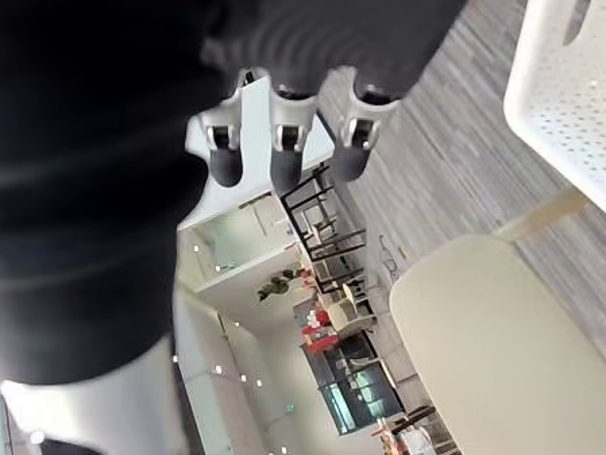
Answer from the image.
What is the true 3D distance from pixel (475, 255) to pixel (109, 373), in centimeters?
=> Around 56.3 centimeters.
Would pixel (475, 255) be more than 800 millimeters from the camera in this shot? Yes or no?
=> no
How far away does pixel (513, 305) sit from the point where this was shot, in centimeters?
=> Estimated at 52.6 centimeters.
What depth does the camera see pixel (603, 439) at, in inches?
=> The depth is 17.8 inches.
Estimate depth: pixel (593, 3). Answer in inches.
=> About 14.2 inches.
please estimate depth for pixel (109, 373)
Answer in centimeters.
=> I'd say 6.0 centimeters.
